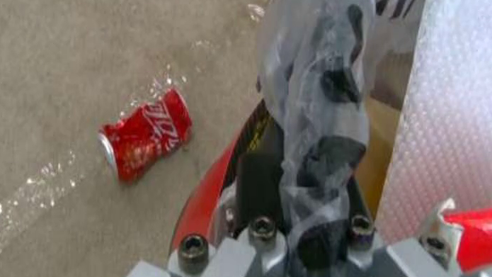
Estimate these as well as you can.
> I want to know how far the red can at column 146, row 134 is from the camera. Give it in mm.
484 millimetres
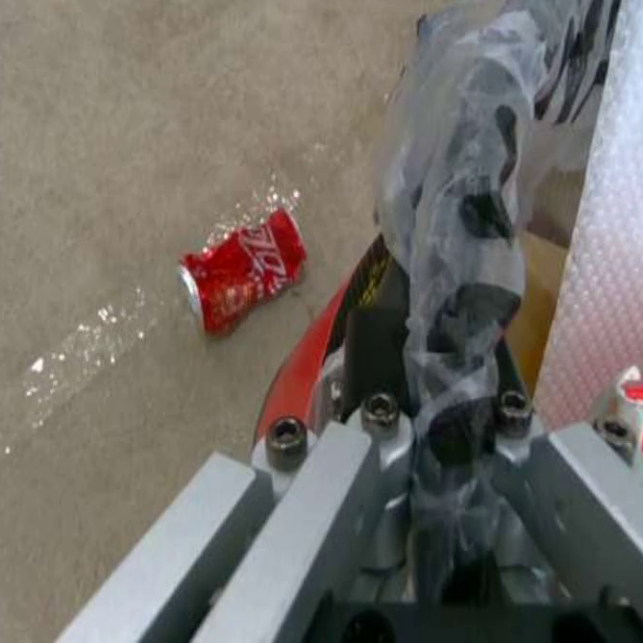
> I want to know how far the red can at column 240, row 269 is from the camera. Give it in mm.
471 millimetres
